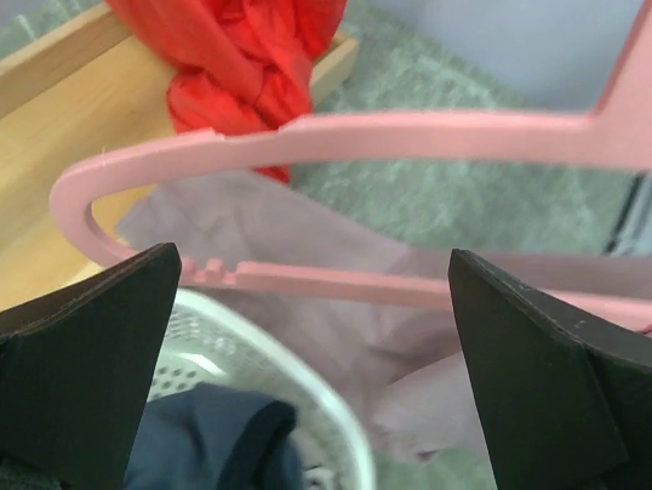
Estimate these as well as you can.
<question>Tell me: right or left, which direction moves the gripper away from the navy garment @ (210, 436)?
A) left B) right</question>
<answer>B)</answer>
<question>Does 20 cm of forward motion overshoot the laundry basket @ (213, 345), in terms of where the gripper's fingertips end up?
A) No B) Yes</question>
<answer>B)</answer>
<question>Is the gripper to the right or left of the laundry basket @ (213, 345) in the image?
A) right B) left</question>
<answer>A)</answer>
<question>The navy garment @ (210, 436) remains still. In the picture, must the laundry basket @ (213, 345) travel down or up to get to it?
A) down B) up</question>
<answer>A)</answer>
